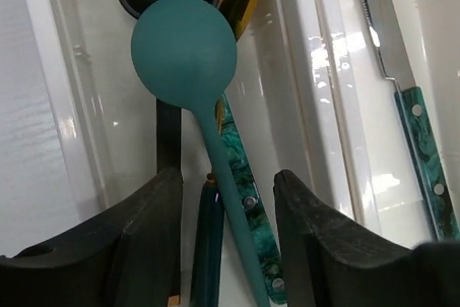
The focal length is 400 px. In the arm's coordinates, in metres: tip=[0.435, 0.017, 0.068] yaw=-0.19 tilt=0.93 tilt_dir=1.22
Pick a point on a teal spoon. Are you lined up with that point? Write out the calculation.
Teal spoon: pixel (183, 44)
Where the gripper would land if it went straight down: (218, 170)
Offset right in the image ≈ -0.016 m
Offset up in the image ≈ 0.050 m
Image right, in the arm's axes = (cos(yaw), sin(yaw)) = (cos(-0.19), sin(-0.19)) = (0.982, -0.189)
Image up, in the arm's axes = (-sin(yaw), cos(yaw)) = (0.189, 0.982)
Move = offset right × image right + offset up × image up = -0.016 × (0.982, -0.189) + 0.050 × (0.189, 0.982) = (-0.006, 0.052) m
Goal = tip + move = (0.435, 0.017) + (-0.006, 0.052) = (0.429, 0.069) m
Length of the move = √((-0.006)² + 0.052²) = 0.052 m
Lined up (within 0.02 m)? 0.052 ≥ 0.02, so no
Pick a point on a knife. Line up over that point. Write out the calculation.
Knife: pixel (386, 39)
Where the gripper would land if it went straight down: (218, 170)
Offset right in the image ≈ 0.093 m
Offset up in the image ≈ 0.066 m
Image right, in the arm's axes = (cos(yaw), sin(yaw)) = (cos(-0.19), sin(-0.19)) = (0.982, -0.189)
Image up, in the arm's axes = (-sin(yaw), cos(yaw)) = (0.189, 0.982)
Move = offset right × image right + offset up × image up = 0.093 × (0.982, -0.189) + 0.066 × (0.189, 0.982) = (0.104, 0.047) m
Goal = tip + move = (0.435, 0.017) + (0.104, 0.047) = (0.539, 0.064) m
Length of the move = √(0.104² + 0.047²) = 0.114 m
Already lined up (within 0.02 m)? 0.114 ≥ 0.02, so no
